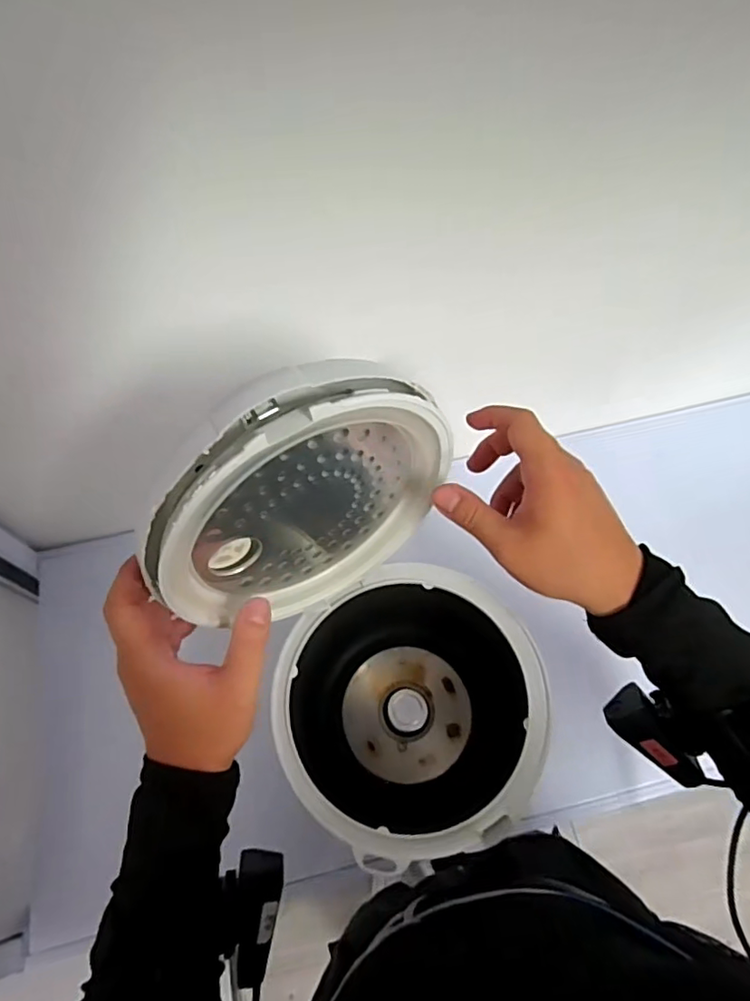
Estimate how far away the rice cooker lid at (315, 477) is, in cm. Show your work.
Edge pixels: (383, 369), (200, 627)
True size ≈ 19.9 cm
Apparent size = √((383 - 200)² + (627 - 369)²) = 316 px
Focal length ≈ 570 px
Depth = focal length · true size / apparent size = 570 · 19.9 / 316 = 35.9 cm
